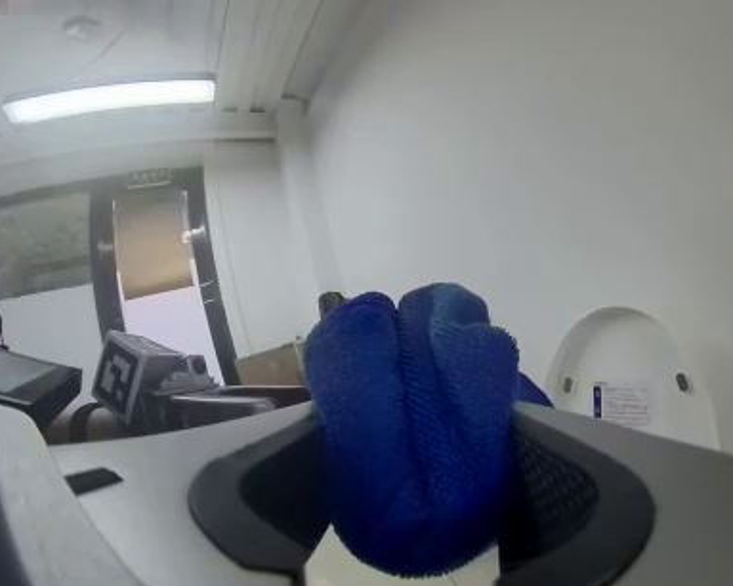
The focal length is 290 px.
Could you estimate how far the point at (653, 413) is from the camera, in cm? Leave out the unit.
42.6
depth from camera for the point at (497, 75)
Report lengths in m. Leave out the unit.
0.667
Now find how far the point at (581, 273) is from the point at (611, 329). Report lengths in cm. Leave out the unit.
15.6
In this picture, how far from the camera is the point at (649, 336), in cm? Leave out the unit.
43.1
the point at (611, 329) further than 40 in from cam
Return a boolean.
false
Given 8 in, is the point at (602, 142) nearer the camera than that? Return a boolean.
false
